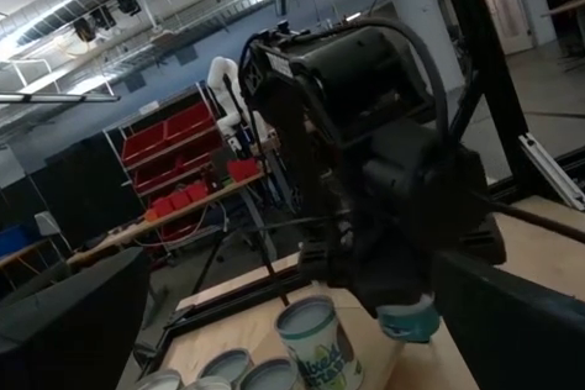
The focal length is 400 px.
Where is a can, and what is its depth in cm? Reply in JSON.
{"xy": [309, 327], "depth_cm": 37.7}
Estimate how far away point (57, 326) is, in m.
0.063
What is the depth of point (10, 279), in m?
3.638
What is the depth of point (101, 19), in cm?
461.2
